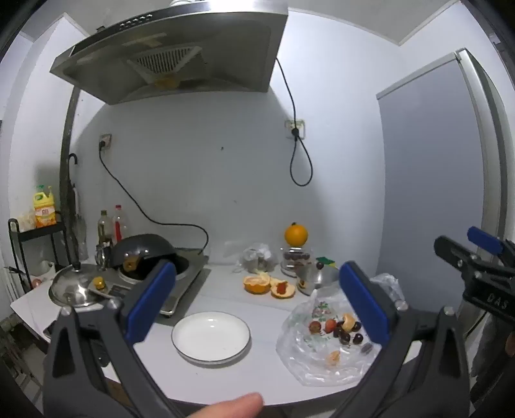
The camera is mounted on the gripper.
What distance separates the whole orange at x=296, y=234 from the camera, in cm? Close to 75.1 centimeters.
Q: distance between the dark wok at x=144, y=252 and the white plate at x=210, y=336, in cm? Straight line: 37.3 centimeters.
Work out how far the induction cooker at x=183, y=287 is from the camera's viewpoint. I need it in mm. 506 millimeters, roughly.
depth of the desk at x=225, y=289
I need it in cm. Somewhere near 66.7 centimeters.
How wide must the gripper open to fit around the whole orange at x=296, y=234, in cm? About 9.4 centimeters across.
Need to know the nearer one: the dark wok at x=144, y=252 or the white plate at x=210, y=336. It's the white plate.
